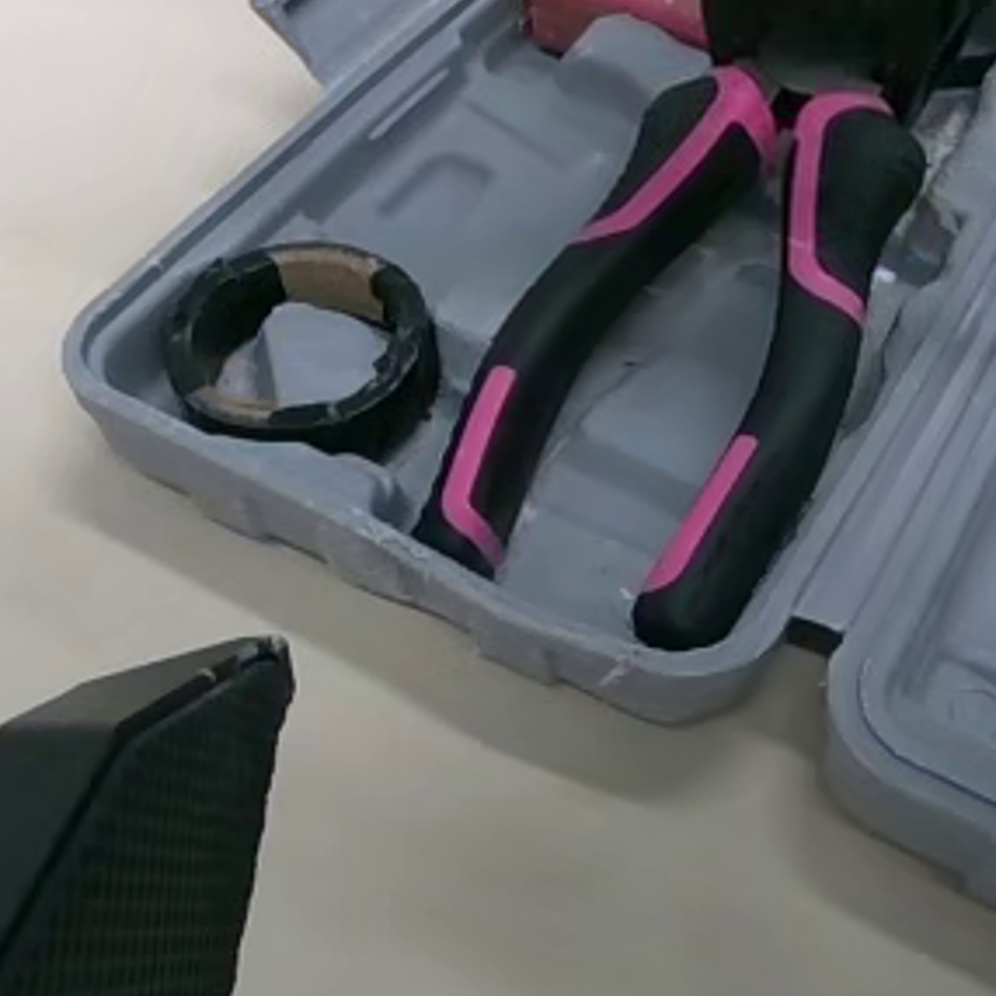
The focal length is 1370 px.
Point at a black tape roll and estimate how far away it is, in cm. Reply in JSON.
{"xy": [217, 318], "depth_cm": 21.7}
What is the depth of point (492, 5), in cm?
26.7
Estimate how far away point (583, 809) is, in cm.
18.1
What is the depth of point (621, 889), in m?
0.17
